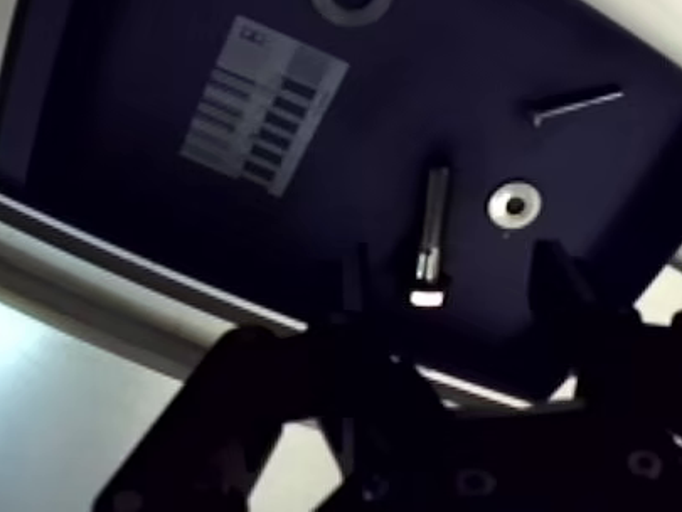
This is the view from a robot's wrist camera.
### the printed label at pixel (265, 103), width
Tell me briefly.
Approximately 3.5 centimetres.

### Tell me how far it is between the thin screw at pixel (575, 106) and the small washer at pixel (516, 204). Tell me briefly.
Just about 3.9 centimetres.

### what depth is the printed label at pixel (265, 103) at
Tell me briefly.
Looks like 19.2 centimetres.

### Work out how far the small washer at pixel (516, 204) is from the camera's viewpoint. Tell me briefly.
It's about 20.7 centimetres away.

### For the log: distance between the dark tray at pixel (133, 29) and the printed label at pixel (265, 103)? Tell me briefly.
Close to 4.6 centimetres.

